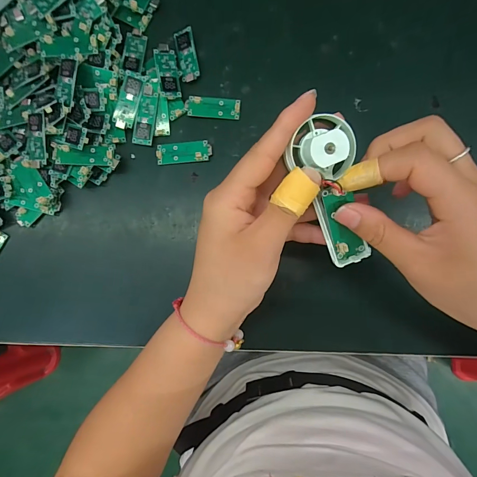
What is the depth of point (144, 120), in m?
0.290
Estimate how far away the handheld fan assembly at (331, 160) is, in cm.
18.8
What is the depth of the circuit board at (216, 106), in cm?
29.5
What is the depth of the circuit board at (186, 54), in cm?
29.9
